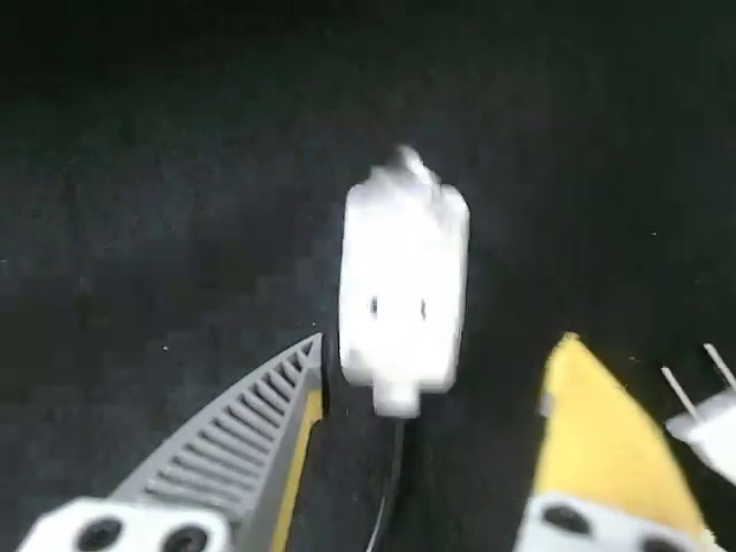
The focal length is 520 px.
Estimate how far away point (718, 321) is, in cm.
13.5
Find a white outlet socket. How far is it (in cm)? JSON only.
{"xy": [404, 282], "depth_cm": 12.4}
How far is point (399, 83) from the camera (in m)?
0.146
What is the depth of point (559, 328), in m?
0.138
